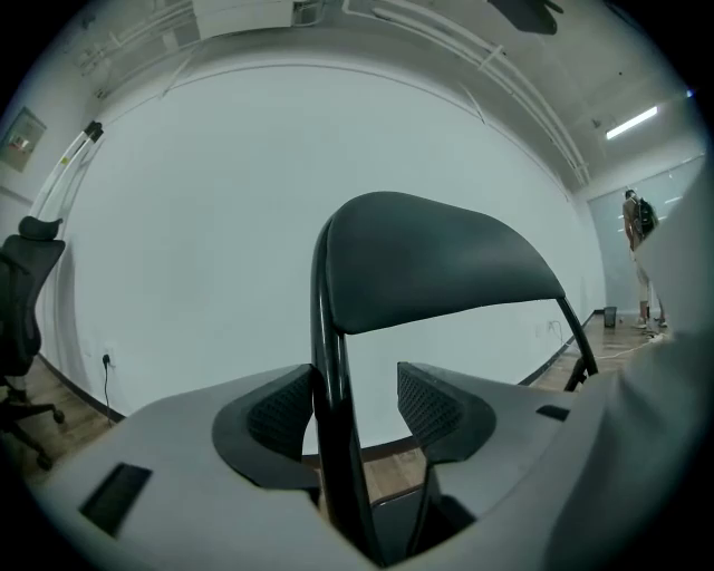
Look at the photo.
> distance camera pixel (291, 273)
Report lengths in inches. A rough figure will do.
19 inches
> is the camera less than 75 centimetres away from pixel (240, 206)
yes
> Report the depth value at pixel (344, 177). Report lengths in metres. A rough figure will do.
0.54 metres
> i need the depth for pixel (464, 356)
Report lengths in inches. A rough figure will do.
23 inches
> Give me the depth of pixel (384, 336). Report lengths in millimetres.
511 millimetres
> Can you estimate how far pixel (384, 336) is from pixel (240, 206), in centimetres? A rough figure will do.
62 centimetres
